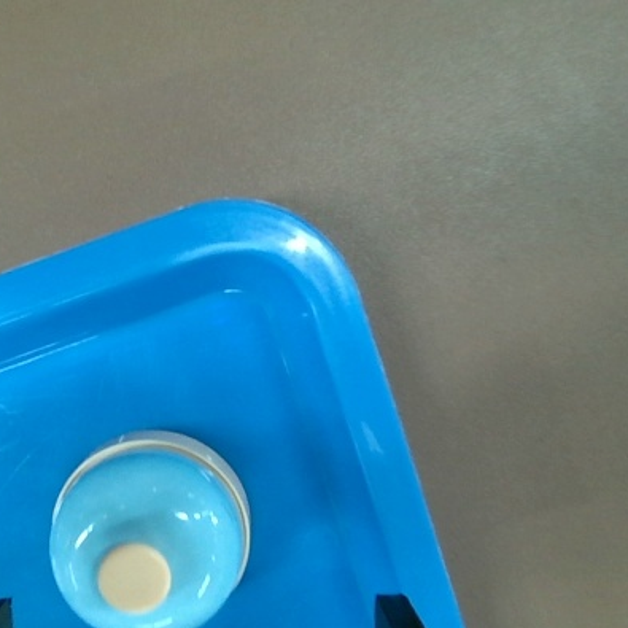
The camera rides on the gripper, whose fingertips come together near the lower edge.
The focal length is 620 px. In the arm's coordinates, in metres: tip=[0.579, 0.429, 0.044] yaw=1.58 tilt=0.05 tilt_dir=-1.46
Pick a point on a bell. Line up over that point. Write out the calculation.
Bell: at (147, 533)
Spot straight below the gripper: (196, 594)
Offset right in the picture ≈ -0.013 m
Offset up in the picture ≈ 0.019 m
Picture right, in the arm's axes = (cos(yaw), sin(yaw)) = (cos(1.58), sin(1.58)) = (-0.009, 1.000)
Picture up, in the arm's axes = (-sin(yaw), cos(yaw)) = (-1.000, -0.009)
Move = offset right × picture right + offset up × picture up = -0.013 × (-0.009, 1.000) + 0.019 × (-1.000, -0.009) = (-0.019, -0.013) m
Goal = tip + move = (0.579, 0.429) + (-0.019, -0.013) = (0.560, 0.416) m
Distance to move = √((-0.019)² + (-0.013)²) = 0.023 m
Lined up before moving (within 0.02 m)? 0.023 ≥ 0.02, so no
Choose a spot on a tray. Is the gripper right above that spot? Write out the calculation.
Tray: at (360, 366)
Spot straight below the gripper: (196, 594)
Offset right in the picture ≈ 0.045 m
Offset up in the picture ≈ 0.064 m
Picture right, in the arm's axes = (cos(yaw), sin(yaw)) = (cos(1.58), sin(1.58)) = (-0.009, 1.000)
Picture up, in the arm's axes = (-sin(yaw), cos(yaw)) = (-1.000, -0.009)
Move = offset right × picture right + offset up × picture up = 0.045 × (-0.009, 1.000) + 0.064 × (-1.000, -0.009) = (-0.064, 0.044) m
Goal = tip + move = (0.579, 0.429) + (-0.064, 0.044) = (0.515, 0.473) m
Distance to move = √((-0.064)² + 0.044²) = 0.078 m
Lined up (within 0.02 m)? 0.078 ≥ 0.02, so no
